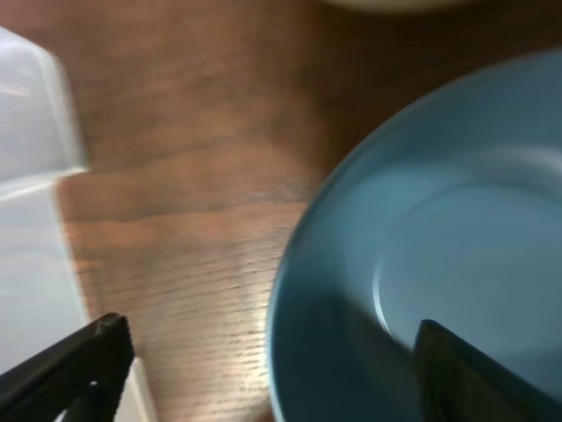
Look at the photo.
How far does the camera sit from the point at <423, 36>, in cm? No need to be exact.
16

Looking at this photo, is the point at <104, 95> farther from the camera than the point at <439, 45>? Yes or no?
Yes.

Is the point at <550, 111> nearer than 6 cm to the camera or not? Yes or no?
No.

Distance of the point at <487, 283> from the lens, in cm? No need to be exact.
17

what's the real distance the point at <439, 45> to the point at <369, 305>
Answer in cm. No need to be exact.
11

